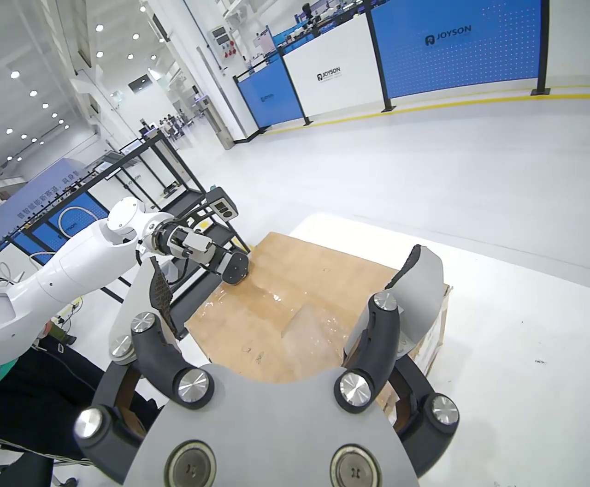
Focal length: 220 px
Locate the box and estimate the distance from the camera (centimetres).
column 277, row 272, 37.1 centimeters

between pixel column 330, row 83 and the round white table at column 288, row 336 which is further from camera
can't see any round white table

